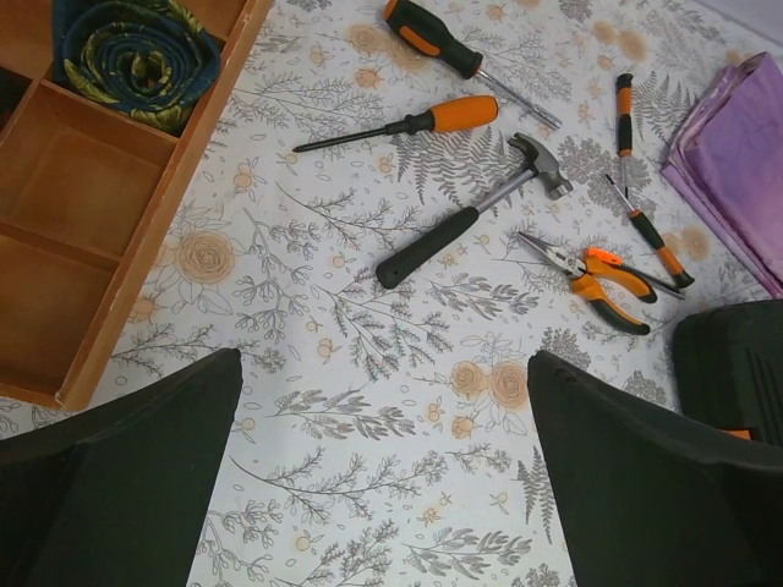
| left or right from the jaws to the black-and-orange handle @ column 411, row 21 | Right |
| gripper approach offset of the black-and-orange handle @ column 411, row 21 | 36.0cm |
| L/R offset from the jaws to the black tool case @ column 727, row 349 | Right: 29.6cm |
| the hammer fingertip range | 34.9cm |
| the black tool case approach depth from the fingertips | 14.8cm |
